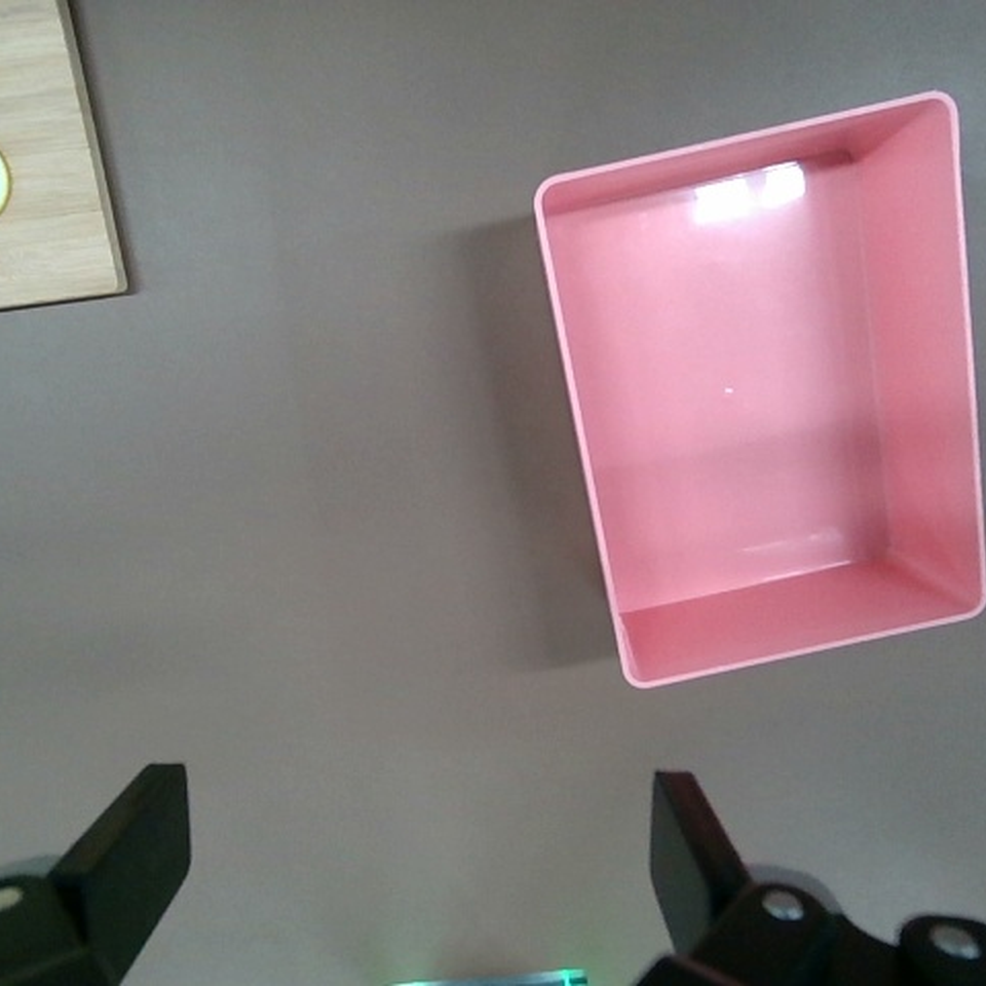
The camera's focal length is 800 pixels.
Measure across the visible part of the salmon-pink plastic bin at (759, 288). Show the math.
Real size: about 24.9 cm
Opposite edges: (578, 430), (970, 355)
Apparent size = sqrt((970 - 578)^2 + (430 - 355)^2) = 399 px
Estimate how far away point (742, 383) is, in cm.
57.2
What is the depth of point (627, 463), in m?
0.58
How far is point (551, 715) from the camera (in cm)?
63.4
